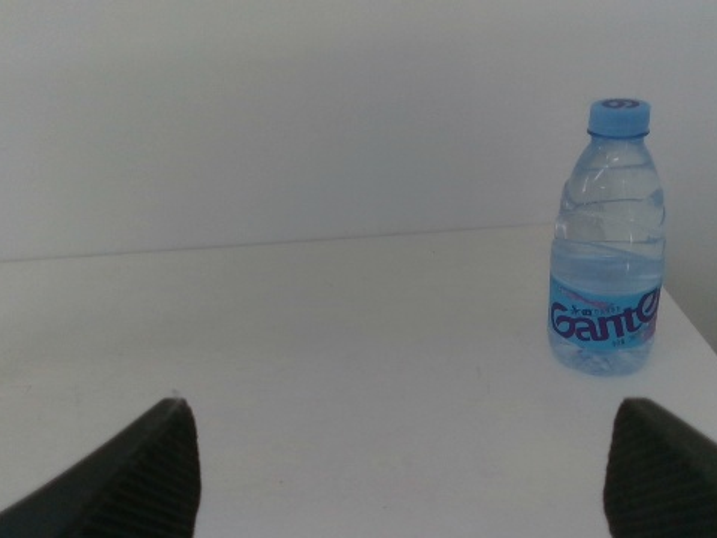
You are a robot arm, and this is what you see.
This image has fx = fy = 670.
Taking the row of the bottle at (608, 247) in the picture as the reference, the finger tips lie below it.
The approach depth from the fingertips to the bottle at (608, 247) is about 26 cm.
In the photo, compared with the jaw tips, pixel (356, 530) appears lower.
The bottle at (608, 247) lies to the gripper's right.
